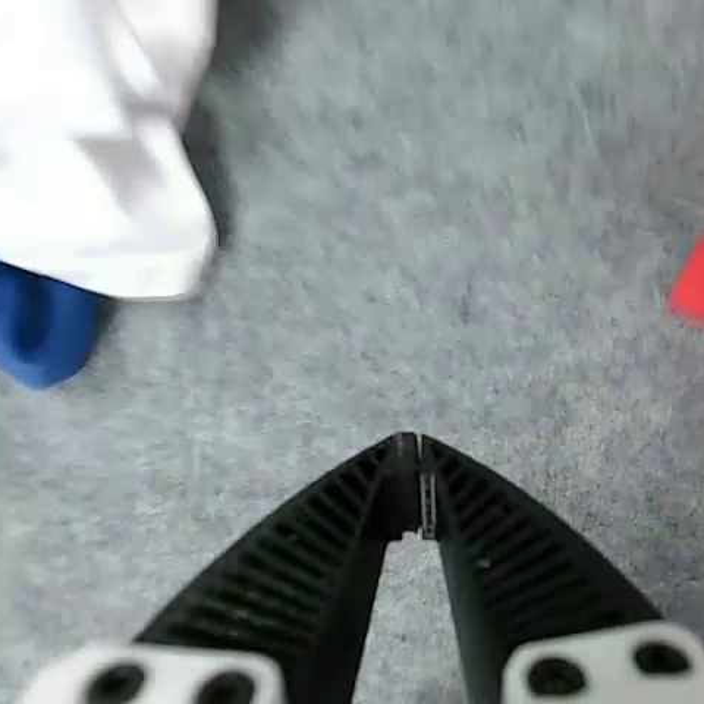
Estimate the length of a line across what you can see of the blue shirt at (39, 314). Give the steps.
Real size ≈ 3.3 cm
Edge pixels: (18, 380), (52, 278)
Size in pixels = √((52 - 18)² + (380 - 278)²) = 108 px
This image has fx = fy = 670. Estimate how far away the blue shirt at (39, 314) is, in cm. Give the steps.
Depth = focal length · real size / size in pixels = 670 · 3.3 / 108 = 20.5 cm
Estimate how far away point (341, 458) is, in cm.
23.7
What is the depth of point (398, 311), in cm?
22.2
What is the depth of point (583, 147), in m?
0.208
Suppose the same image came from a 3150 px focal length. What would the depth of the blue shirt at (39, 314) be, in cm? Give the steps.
Depth = focal length · real size / size in pixels = 3150 · 3.3 / 108 = 96.2 cm
